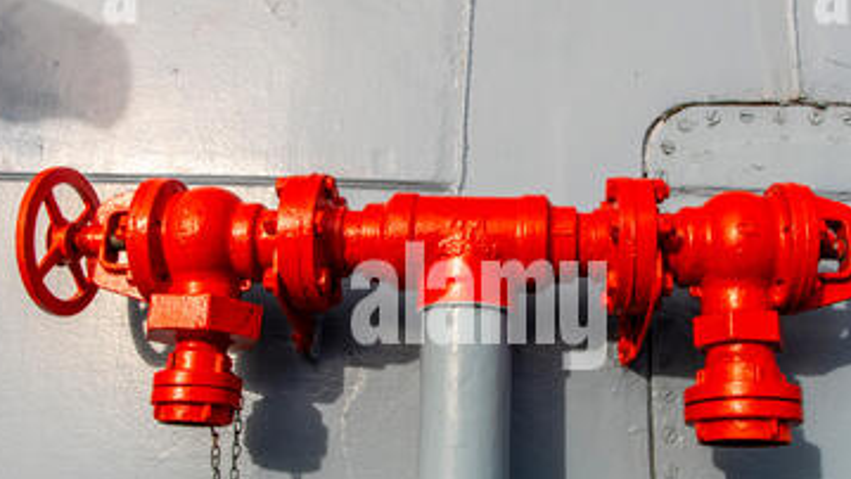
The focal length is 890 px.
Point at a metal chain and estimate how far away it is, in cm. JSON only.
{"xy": [233, 468], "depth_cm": 92.6}
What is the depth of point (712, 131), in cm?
106.1
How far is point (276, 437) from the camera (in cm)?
97.5
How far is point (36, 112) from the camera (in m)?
1.071
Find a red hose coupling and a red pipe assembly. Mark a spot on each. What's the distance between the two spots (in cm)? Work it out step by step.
Red hose coupling: pixel (740, 382), depth ≈ 84.3 cm
Red pipe assembly: pixel (472, 233), depth ≈ 86.1 cm
Offset across the image ≈ 29.1 cm
Depth offset = 86.1 - 84.3 = 1.8 cm
Straight-line distance = sqrt(offset across the image^2 + depth offset^2) = sqrt(29.1^2 + 1.8^2) = 29.2 cm
